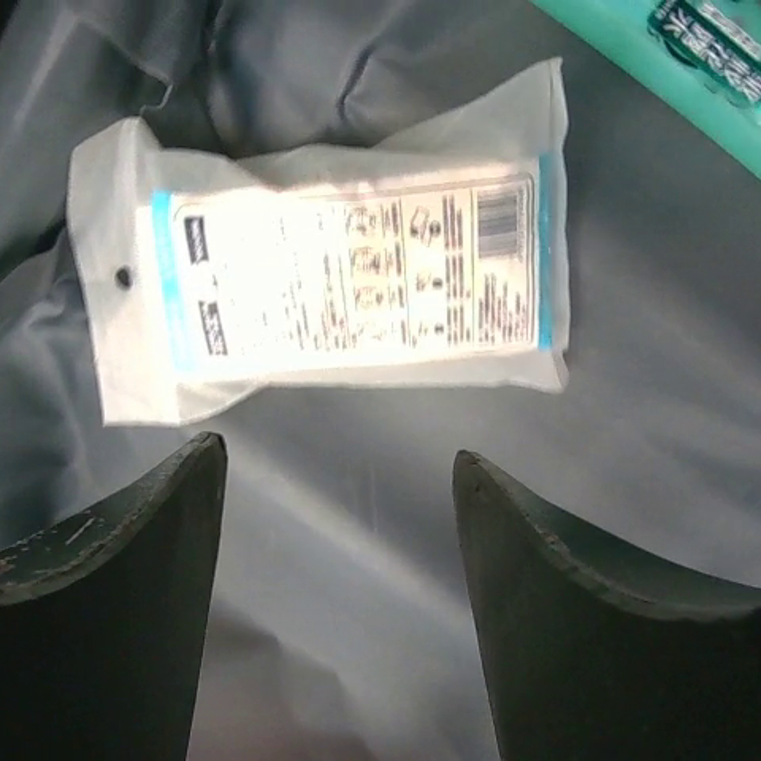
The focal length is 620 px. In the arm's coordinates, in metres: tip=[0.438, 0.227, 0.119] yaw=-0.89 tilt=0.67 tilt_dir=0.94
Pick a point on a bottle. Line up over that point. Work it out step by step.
Bottle: at (725, 64)
Going straight down, the gripper lands at: (383, 391)
Error right in the image ~ 0.101 m
Error up in the image ~ 0.102 m
Image right, in the arm's axes = (cos(yaw), sin(yaw)) = (cos(-0.89), sin(-0.89)) = (0.629, -0.777)
Image up, in the arm's axes = (-sin(yaw), cos(yaw)) = (0.777, 0.629)
Move = error right * image right + error up * image up = 0.101 * (0.629, -0.777) + 0.102 * (0.777, 0.629) = (0.143, -0.014) m
Goal = tip + move = (0.438, 0.227) + (0.143, -0.014) = (0.581, 0.213) m
Length of the move = sqrt(0.143**2 + (-0.014)**2) = 0.144 m
Lined up before the move (within 0.02 m)? 0.144 >= 0.02, so no
